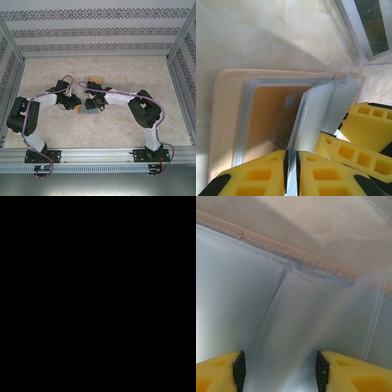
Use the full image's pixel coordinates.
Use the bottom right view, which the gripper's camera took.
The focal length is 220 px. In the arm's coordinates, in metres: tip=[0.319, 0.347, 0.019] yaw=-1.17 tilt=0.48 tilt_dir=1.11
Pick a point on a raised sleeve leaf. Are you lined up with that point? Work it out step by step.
Raised sleeve leaf: pixel (326, 310)
Going straight down, the gripper lands at: (286, 355)
Gap right in the picture ~ 0.017 m
Gap up in the picture ~ 0.022 m
Picture right, in the arm's axes = (cos(yaw), sin(yaw)) = (cos(-1.17), sin(-1.17)) = (0.390, -0.921)
Picture up, in the arm's axes = (-sin(yaw), cos(yaw)) = (0.921, 0.390)
Move = gap right * picture right + gap up * picture up = 0.017 * (0.390, -0.921) + 0.022 * (0.921, 0.390) = (0.027, -0.007) m
Target = tip + move = (0.319, 0.347) + (0.027, -0.007) = (0.346, 0.340) m
Length of the move = sqrt(0.027**2 + (-0.007)**2) = 0.028 m
Lined up (within 0.02 m)? 0.028 >= 0.02, so no
